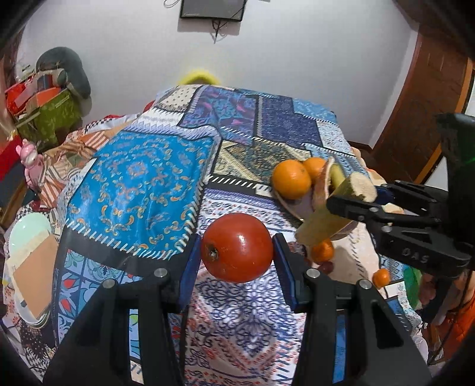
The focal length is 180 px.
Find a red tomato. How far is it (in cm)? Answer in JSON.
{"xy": [236, 244], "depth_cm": 9.9}
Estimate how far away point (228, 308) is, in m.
0.177
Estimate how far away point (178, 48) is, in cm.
90.0
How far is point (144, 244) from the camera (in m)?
0.218
